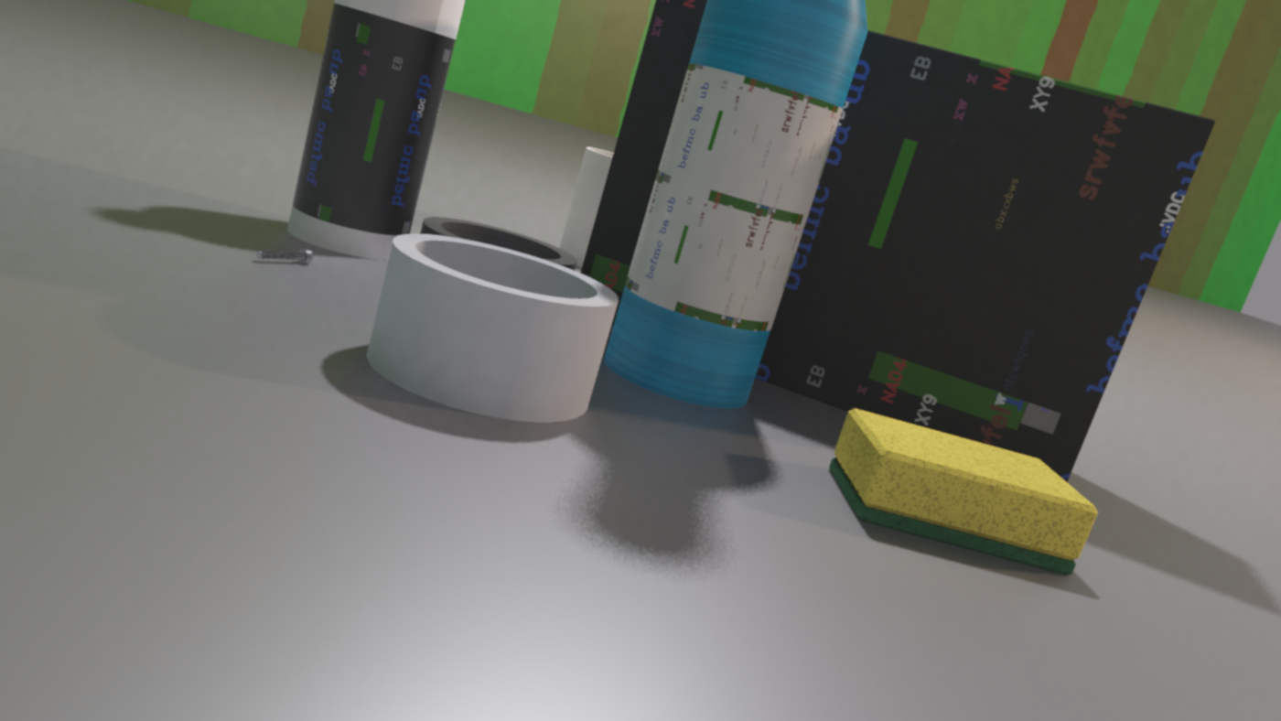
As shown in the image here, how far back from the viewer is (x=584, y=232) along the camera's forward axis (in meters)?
0.769

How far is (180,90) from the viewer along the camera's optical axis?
45.25 inches

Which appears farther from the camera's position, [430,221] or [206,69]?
[206,69]

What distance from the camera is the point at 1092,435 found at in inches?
27.99

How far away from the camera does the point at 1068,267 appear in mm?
520

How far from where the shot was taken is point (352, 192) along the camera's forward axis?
1.894 ft

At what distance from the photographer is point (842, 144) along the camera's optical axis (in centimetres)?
54.7

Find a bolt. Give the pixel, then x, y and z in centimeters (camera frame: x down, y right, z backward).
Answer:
(300, 256), at (-5.3, -17.5, -53.1)

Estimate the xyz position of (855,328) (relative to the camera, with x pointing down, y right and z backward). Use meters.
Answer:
(-0.017, 0.117, -0.558)

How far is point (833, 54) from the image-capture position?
457 mm

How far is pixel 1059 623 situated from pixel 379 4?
0.447 m

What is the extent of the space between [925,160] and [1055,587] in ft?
0.790

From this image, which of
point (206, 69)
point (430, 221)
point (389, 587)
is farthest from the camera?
point (206, 69)

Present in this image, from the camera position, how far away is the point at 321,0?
10.444ft

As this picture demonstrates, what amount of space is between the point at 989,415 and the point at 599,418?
0.232 metres

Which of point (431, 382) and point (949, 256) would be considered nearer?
point (431, 382)

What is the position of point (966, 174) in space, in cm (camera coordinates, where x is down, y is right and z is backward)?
(-9.6, 16.7, -52.9)

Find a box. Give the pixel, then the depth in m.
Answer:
(945,237), 0.537 m

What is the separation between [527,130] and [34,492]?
2.252m
